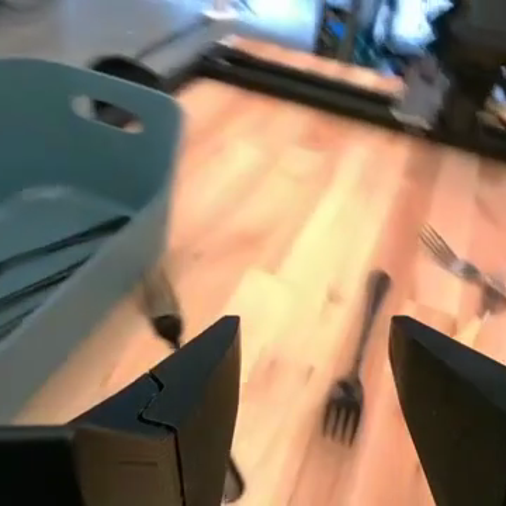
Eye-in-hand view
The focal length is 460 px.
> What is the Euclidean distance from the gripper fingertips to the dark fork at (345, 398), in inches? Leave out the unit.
8.4
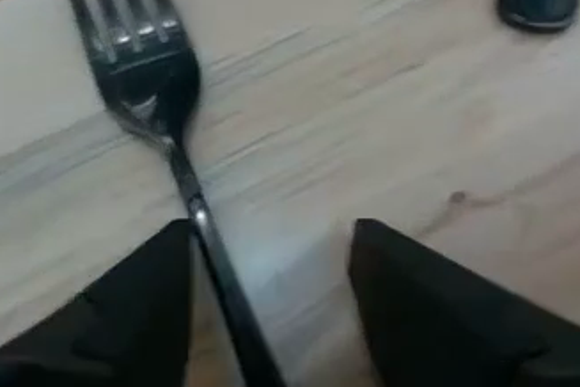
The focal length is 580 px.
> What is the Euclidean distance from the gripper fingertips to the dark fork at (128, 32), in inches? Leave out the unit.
2.1
